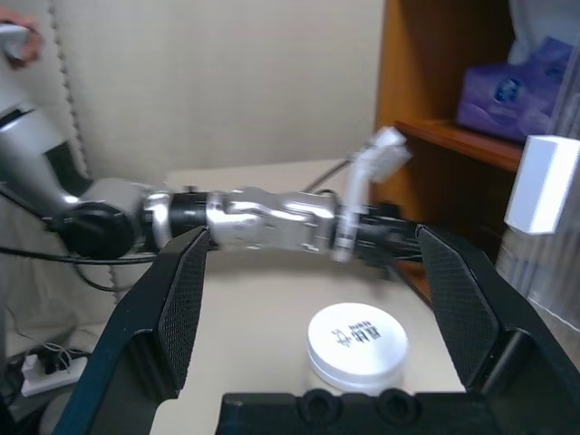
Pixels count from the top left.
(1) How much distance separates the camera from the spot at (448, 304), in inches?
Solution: Estimated at 3.5 inches.
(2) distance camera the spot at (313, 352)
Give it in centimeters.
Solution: 18.9 centimeters from the camera.
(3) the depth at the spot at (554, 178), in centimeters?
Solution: Its depth is about 19.3 centimeters.
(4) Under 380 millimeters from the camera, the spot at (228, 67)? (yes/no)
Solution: No
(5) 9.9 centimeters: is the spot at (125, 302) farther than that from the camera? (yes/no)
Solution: No
